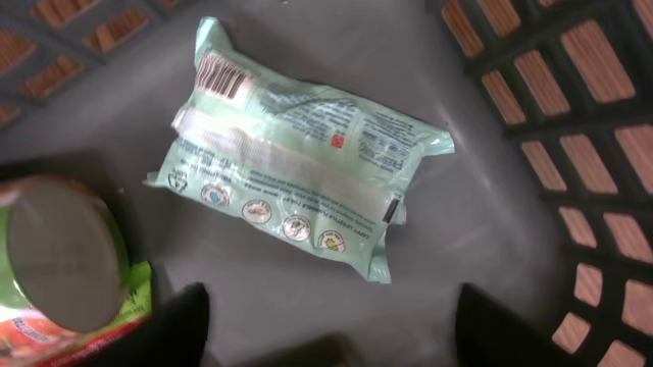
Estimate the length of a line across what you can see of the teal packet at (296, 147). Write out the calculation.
Actual size ~ 7.3 cm
Edges: (258, 227), (327, 86)
Size in the image = sqrt((327 - 258)**2 + (227 - 86)**2) = 157 px
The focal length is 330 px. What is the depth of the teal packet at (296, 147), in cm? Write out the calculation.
Depth = focal length * actual size / size in the image = 330 * 7.3 / 157 = 15.3 cm
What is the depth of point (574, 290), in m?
0.15
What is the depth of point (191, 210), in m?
0.17
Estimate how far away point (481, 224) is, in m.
0.17
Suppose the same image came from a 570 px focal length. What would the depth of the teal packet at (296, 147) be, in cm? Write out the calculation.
Depth = focal length * actual size / size in the image = 570 * 7.3 / 157 = 26.5 cm
